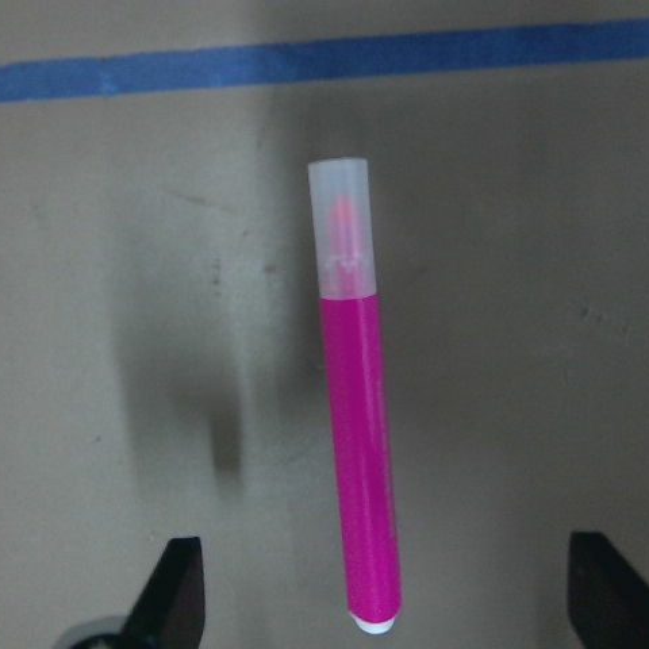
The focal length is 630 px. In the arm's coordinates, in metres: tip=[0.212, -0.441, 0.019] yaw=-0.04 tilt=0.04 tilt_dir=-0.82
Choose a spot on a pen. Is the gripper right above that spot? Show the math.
Pen: pixel (337, 181)
Going straight down, the gripper lands at: (377, 527)
Offset right in the image: about -0.010 m
Offset up in the image: about 0.094 m
Image right, in the arm's axes = (cos(yaw), sin(yaw)) = (cos(-0.04), sin(-0.04)) = (0.999, -0.040)
Image up, in the arm's axes = (-sin(yaw), cos(yaw)) = (0.040, 0.999)
Move = offset right * image right + offset up * image up = -0.010 * (0.999, -0.040) + 0.094 * (0.040, 0.999) = (-0.006, 0.094) m
New position = tip + move = (0.212, -0.441) + (-0.006, 0.094) = (0.206, -0.347) m
Distance to move = sqrt((-0.006)^2 + 0.094^2) = 0.094 m
Lined up (within 0.02 m)? 0.094 >= 0.02, so no
